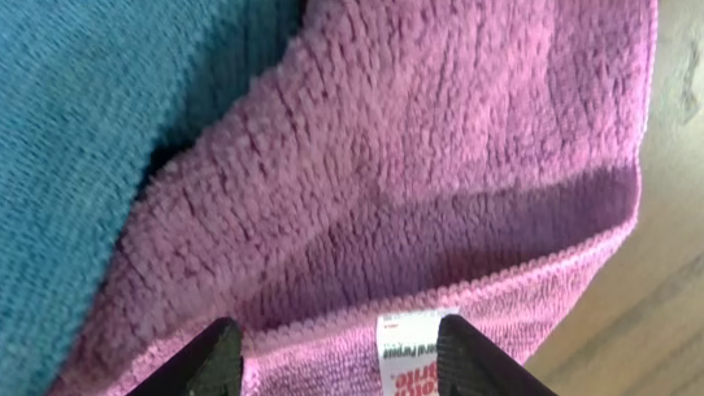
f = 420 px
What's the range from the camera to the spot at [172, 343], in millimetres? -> 86mm.
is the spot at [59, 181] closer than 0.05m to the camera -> No.
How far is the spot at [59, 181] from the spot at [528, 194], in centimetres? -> 11.0cm.
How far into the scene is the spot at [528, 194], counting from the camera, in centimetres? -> 11.7cm.
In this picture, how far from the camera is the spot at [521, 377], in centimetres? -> 6.9cm.
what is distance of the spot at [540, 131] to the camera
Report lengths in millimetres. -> 110mm.
